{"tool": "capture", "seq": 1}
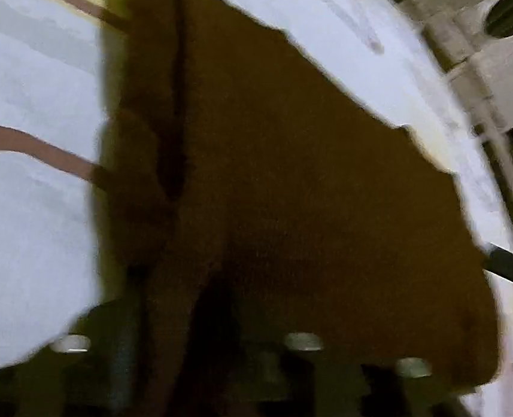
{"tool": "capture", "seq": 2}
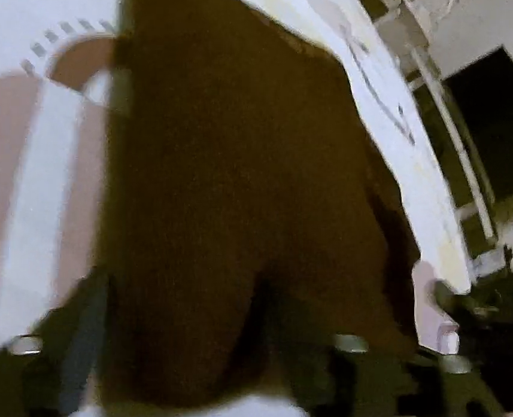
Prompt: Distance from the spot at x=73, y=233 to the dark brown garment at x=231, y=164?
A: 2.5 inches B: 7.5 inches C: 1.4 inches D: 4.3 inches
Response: A

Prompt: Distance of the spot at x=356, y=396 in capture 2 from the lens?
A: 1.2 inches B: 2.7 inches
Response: B

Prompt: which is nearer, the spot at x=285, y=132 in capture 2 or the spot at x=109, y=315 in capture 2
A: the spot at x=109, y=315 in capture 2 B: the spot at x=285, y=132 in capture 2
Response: A

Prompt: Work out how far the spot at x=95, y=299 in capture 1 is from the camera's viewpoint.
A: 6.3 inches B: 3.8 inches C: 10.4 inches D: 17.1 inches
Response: B

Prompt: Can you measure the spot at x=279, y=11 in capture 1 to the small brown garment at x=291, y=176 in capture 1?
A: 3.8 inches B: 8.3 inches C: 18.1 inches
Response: B

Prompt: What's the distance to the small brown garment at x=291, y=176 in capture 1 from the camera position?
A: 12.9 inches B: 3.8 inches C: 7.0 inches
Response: C

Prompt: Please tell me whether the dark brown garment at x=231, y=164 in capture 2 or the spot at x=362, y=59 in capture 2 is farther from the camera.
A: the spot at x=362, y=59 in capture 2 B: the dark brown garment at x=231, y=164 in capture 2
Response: A

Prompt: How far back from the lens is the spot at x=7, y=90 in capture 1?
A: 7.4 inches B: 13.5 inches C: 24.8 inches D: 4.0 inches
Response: D

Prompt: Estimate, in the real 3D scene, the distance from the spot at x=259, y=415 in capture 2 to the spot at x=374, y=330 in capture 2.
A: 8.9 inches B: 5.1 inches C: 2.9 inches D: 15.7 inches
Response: C

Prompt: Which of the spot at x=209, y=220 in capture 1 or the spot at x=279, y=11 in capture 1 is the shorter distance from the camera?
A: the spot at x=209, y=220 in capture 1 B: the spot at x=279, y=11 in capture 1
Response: A

